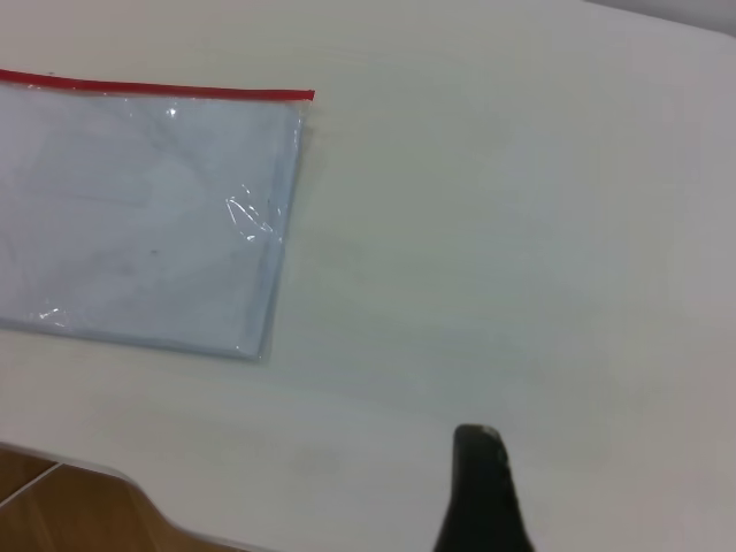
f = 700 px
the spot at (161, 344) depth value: 49cm
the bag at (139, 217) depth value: 54cm
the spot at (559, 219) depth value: 57cm
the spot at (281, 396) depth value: 48cm
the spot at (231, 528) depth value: 44cm
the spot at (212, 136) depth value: 58cm
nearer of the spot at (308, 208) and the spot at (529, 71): the spot at (308, 208)
